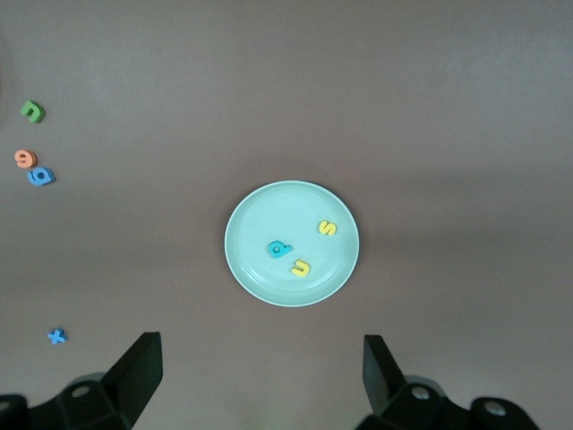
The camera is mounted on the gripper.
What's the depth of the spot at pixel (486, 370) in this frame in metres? ~0.588 m
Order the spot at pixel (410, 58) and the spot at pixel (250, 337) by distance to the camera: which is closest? The spot at pixel (410, 58)
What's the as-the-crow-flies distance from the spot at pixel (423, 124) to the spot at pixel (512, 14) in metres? ~0.168 m
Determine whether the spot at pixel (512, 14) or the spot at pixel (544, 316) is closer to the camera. The spot at pixel (512, 14)
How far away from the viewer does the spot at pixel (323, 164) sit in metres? ~0.500 m
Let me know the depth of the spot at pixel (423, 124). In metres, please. ~0.479 m
